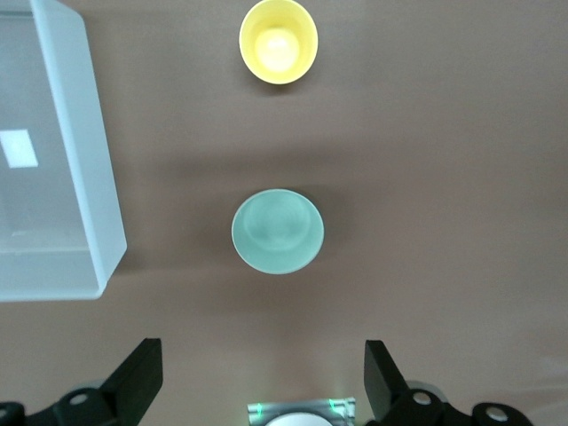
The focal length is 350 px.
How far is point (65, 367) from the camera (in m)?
0.581
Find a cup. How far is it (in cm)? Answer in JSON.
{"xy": [278, 40], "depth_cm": 40.7}
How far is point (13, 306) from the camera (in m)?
0.533
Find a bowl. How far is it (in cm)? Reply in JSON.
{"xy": [276, 232], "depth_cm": 50.2}
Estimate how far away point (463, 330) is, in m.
0.588
